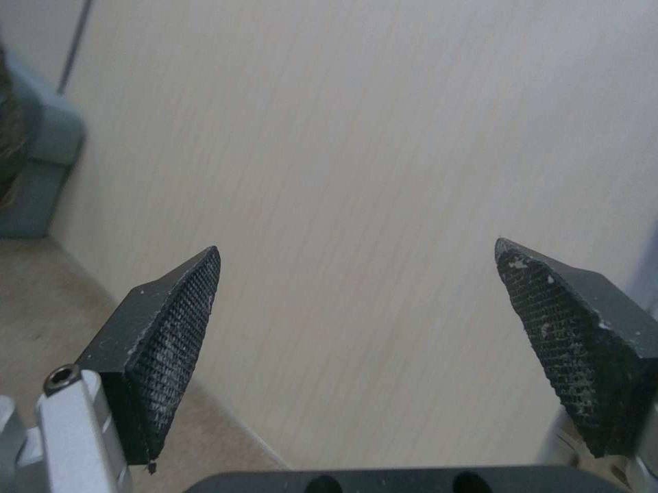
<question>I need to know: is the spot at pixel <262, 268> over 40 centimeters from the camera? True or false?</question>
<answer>true</answer>
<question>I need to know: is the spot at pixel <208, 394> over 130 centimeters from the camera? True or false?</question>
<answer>false</answer>
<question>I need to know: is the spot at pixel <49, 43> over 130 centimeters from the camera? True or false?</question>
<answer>false</answer>
